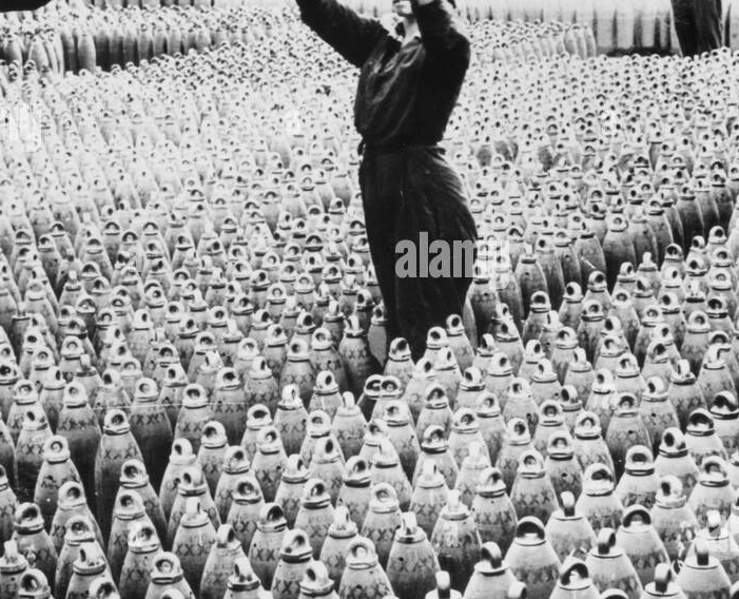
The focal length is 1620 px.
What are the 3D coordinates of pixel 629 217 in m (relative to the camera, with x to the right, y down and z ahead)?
(0.85, -0.27, 5.23)

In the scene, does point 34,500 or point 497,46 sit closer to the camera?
point 34,500

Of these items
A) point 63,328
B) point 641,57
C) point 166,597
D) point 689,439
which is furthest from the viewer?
point 641,57

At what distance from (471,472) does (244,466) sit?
16.5 inches

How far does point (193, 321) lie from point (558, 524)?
1.63 m

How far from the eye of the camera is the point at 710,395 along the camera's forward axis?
3583 mm

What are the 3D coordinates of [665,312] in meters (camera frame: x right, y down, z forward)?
(0.75, 0.03, 4.05)

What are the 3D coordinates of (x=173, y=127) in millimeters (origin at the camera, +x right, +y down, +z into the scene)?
(-869, -766, 7243)

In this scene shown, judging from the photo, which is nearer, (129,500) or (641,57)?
(129,500)

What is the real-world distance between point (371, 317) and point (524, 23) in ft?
20.8

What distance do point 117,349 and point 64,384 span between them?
0.74ft

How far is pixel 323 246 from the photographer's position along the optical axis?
505cm

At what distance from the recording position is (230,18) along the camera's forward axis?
1183 cm

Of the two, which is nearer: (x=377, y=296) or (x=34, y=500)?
(x=34, y=500)

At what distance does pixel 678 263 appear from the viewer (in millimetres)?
4447

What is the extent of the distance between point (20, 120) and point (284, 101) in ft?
4.05

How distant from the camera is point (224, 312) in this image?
4.27m

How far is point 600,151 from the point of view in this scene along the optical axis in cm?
641

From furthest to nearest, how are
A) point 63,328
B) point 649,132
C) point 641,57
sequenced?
point 641,57, point 649,132, point 63,328

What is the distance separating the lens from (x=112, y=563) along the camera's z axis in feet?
9.59

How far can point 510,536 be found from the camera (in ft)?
9.29

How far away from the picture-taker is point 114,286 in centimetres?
484

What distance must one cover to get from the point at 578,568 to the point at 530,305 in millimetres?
2221
